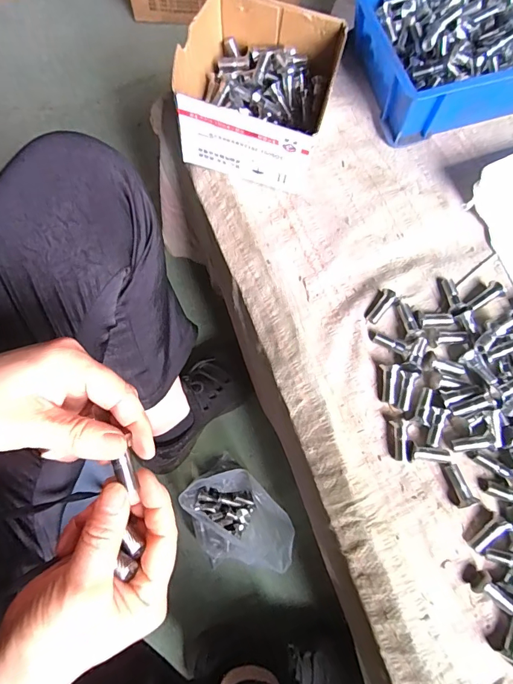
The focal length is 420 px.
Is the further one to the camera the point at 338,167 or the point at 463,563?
the point at 338,167

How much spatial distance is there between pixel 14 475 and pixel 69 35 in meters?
0.989

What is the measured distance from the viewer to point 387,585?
1.140ft

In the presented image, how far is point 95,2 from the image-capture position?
936mm

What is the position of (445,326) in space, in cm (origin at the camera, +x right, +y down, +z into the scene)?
(18.3, -1.5, 41.0)

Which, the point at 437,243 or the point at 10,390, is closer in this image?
the point at 10,390

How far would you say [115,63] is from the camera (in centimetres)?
90.1

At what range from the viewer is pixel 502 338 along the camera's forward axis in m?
0.399

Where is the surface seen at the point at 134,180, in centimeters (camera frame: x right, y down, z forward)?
(-11.0, -14.5, 38.1)

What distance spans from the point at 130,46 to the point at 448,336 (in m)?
0.923

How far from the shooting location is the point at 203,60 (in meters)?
0.440

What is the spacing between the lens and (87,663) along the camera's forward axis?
0.222m

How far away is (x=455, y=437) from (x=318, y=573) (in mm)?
349

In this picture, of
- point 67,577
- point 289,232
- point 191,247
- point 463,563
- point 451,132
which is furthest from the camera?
point 191,247

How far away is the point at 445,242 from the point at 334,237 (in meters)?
0.118

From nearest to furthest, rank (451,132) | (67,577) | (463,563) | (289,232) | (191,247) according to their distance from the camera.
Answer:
(67,577) → (463,563) → (289,232) → (451,132) → (191,247)

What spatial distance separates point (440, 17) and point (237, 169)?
0.276 meters

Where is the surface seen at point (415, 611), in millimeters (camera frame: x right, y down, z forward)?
(127, 216, 339)

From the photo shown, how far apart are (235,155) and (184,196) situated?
18.9 cm

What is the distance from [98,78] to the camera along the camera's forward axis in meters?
0.890

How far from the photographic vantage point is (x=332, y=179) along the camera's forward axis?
17.81 inches

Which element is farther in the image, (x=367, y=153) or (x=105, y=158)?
(x=367, y=153)

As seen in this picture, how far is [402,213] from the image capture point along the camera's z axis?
1.463 feet
